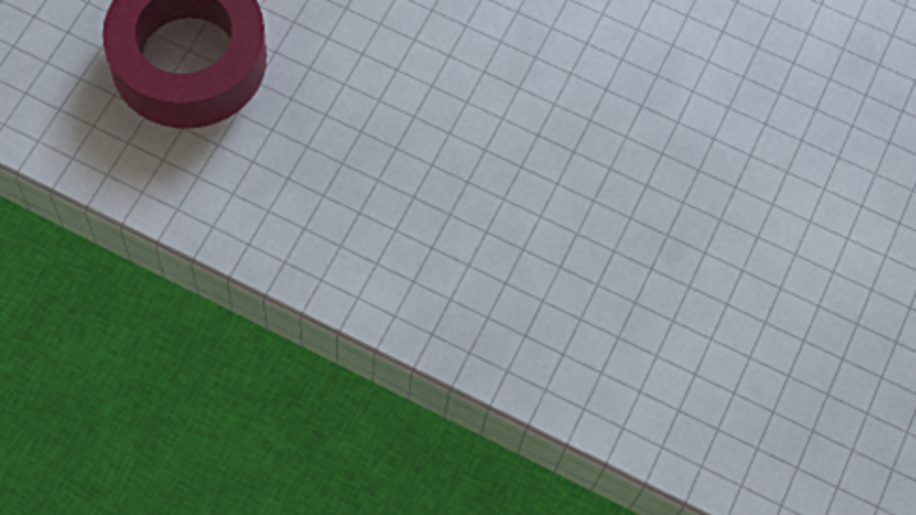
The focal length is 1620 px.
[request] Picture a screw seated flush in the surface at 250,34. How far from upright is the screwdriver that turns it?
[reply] 0°.
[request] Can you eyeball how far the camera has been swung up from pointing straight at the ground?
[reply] 23°.
